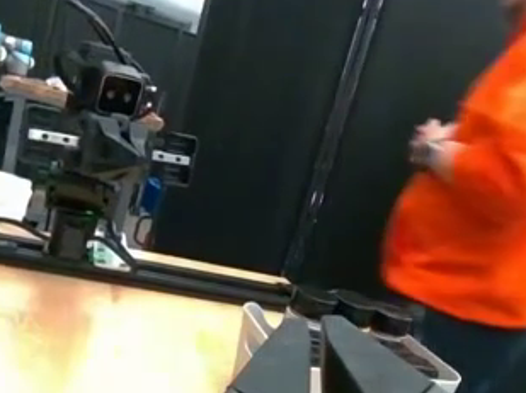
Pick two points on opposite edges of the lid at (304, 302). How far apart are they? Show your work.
Physical size ~ 4.5 cm
Opposite edges: (289, 300), (333, 306)
Size in pixels = sqrt((333 - 289)**2 + (306 - 300)**2) = 44 px
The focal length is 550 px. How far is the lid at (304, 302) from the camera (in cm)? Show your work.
Distance = focal length * physical size / size in pixels = 550 * 4.5 / 44 = 56.2 cm
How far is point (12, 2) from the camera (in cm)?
460.5
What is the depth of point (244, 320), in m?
0.554
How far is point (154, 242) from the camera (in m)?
1.735
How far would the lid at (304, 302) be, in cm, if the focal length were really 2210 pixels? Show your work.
Distance = focal length * physical size / size in pixels = 2210 * 4.5 / 44 = 226.0 cm
